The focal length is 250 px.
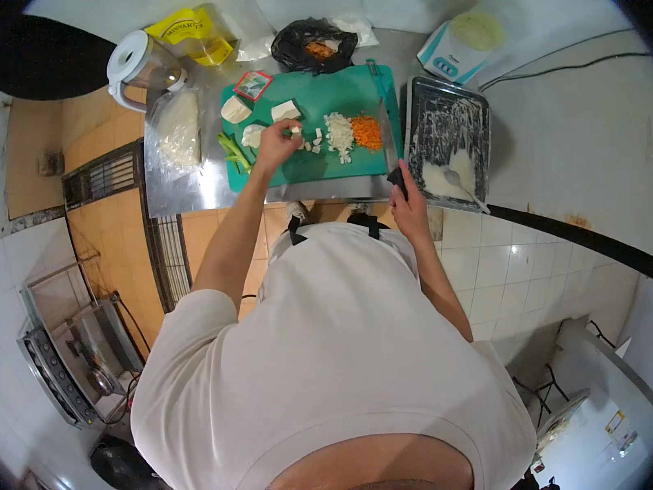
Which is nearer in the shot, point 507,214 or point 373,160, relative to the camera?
point 373,160

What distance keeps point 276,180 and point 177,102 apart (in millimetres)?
393

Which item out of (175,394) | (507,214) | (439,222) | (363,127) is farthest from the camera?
(439,222)

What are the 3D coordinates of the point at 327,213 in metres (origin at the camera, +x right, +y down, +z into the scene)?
(0.005, -0.188, 1.509)

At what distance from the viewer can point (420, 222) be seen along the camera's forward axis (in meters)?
0.45

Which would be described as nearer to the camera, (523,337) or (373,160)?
(373,160)

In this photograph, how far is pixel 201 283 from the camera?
353mm

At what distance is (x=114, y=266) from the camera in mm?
1647

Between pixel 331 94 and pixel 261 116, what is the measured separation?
185mm

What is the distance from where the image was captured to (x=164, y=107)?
0.53 m

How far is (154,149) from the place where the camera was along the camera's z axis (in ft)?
1.79

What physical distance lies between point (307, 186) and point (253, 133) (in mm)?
850

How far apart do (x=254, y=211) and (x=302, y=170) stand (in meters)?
0.21

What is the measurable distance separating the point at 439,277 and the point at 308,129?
0.45 m

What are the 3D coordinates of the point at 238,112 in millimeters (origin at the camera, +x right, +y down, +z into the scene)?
(-207, -320, 515)

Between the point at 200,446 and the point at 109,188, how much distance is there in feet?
7.88

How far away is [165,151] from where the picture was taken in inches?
22.73

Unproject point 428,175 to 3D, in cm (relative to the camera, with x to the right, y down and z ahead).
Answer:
(27.4, -18.8, 61.8)

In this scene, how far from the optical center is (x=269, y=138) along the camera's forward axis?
481 mm

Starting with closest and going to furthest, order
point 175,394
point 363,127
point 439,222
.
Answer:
point 175,394
point 363,127
point 439,222

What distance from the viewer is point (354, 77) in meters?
0.54

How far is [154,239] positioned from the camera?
1.56m

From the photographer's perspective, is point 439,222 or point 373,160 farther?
point 439,222
